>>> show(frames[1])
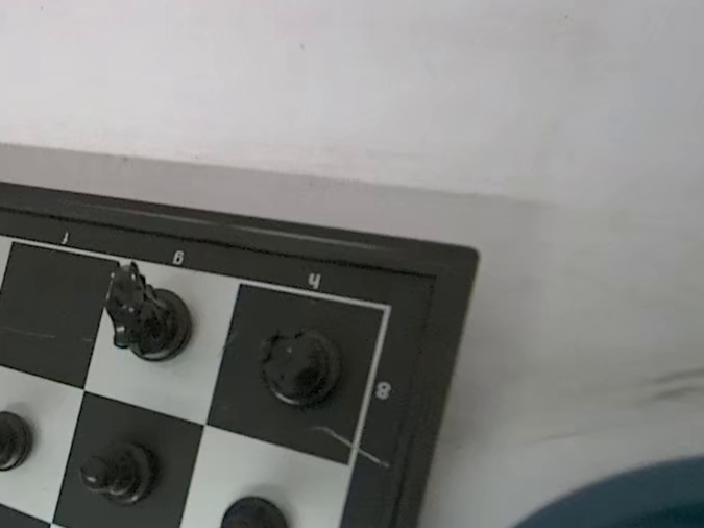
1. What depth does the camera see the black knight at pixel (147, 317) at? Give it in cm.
16.4 centimeters
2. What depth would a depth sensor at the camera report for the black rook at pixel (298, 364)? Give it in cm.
16.5 centimeters
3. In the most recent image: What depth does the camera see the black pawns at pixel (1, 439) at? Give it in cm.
16.7 centimeters
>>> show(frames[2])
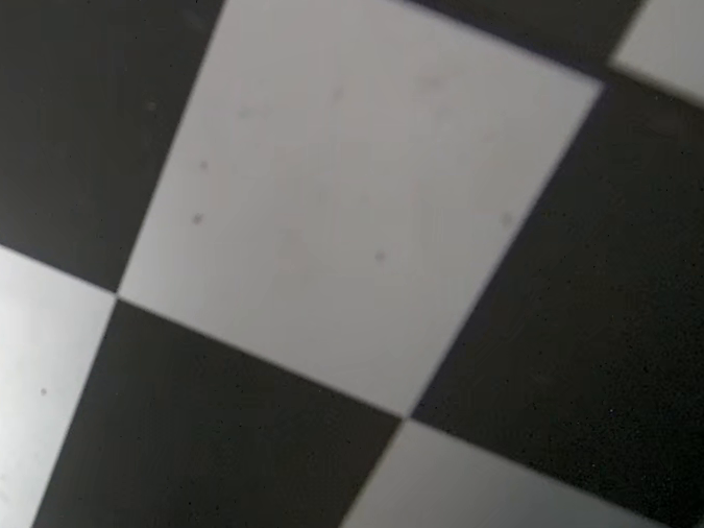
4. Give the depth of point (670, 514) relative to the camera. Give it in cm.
9.5 centimeters
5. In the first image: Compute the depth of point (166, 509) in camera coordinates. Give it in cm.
16.9 centimeters
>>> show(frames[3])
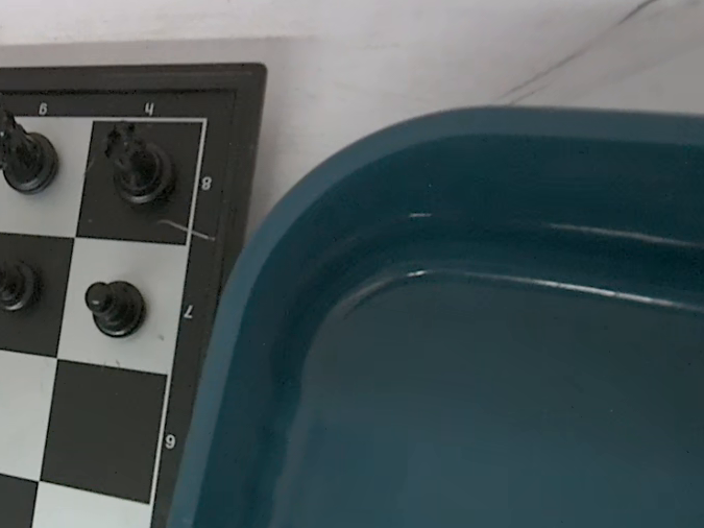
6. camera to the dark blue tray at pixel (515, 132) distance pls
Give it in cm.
16.1 centimeters
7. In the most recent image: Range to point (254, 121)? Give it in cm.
21.1 centimeters
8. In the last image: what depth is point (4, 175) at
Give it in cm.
20.0 centimeters
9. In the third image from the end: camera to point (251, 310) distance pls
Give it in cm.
18.0 centimeters
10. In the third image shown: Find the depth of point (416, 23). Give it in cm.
24.0 centimeters
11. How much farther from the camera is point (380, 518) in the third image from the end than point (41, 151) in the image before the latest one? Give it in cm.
9.3 centimeters
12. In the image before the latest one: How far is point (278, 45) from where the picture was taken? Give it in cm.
7.5 centimeters
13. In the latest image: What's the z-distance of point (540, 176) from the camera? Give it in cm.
17.6 centimeters
